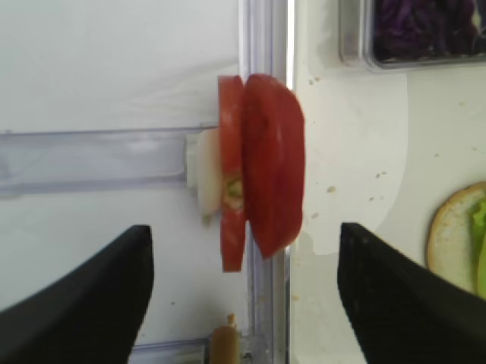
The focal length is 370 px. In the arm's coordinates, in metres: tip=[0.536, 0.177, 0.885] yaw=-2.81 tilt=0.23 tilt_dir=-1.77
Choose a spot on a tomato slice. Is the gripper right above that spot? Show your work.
Tomato slice: at (272, 127)
Going straight down, the gripper lands at: (232, 207)
Error right in the image: about 0.016 m
Error up in the image: about 0.037 m
Image right, in the arm's axes = (cos(yaw), sin(yaw)) = (cos(-2.81), sin(-2.81)) = (-0.946, -0.326)
Image up, in the arm's axes = (-sin(yaw), cos(yaw)) = (0.326, -0.946)
Move = error right * image right + error up * image up = 0.016 * (-0.946, -0.326) + 0.037 * (0.326, -0.946) = (-0.003, -0.040) m
New position = tip + move = (0.536, 0.177) + (-0.003, -0.040) = (0.533, 0.137) m
Distance to move = sqrt((-0.003)^2 + (-0.040)^2) = 0.040 m
Lined up (within 0.02 m)? 0.040 >= 0.02, so no
